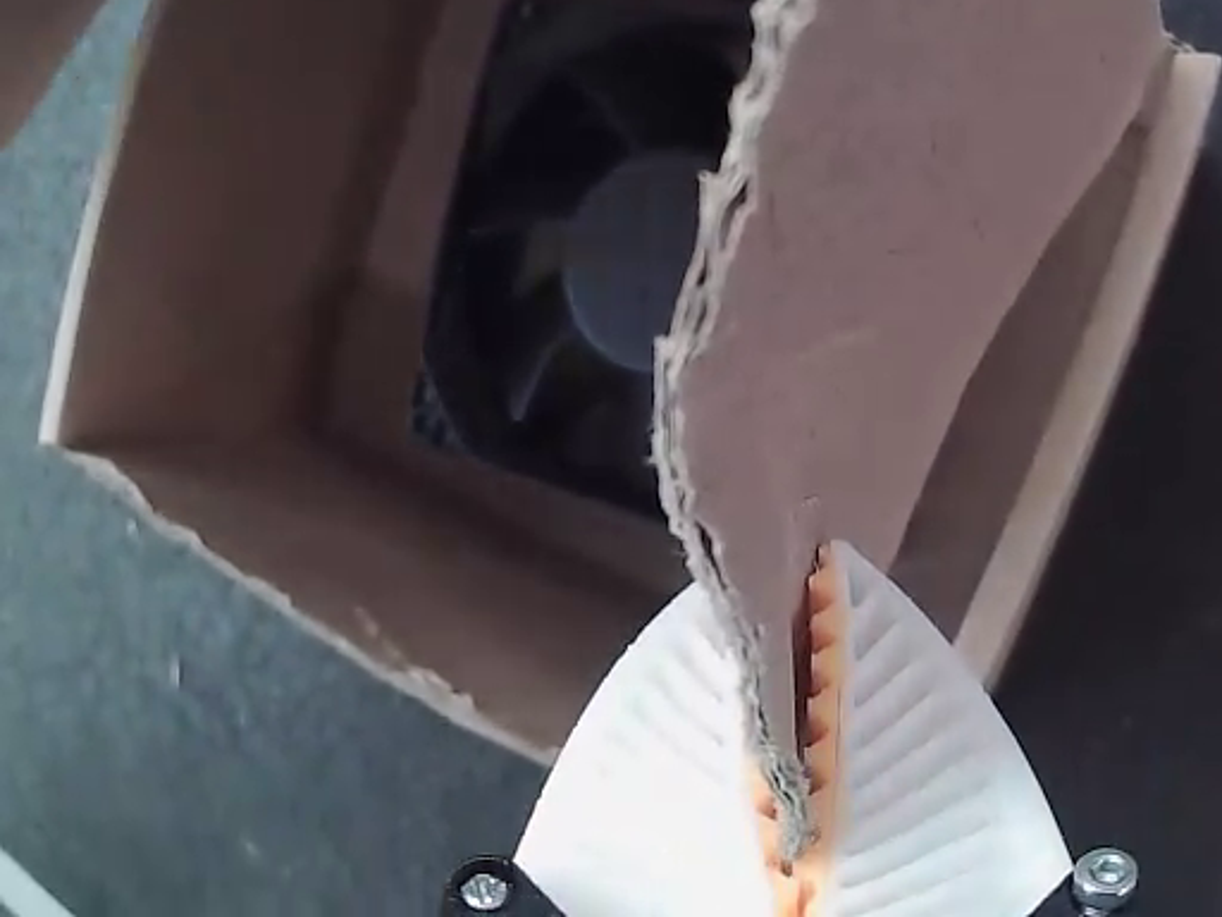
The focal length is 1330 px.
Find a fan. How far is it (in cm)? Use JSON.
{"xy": [602, 99], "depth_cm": 24.3}
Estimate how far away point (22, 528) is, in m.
0.338
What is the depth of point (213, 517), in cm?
22.0
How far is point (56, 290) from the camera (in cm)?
33.1
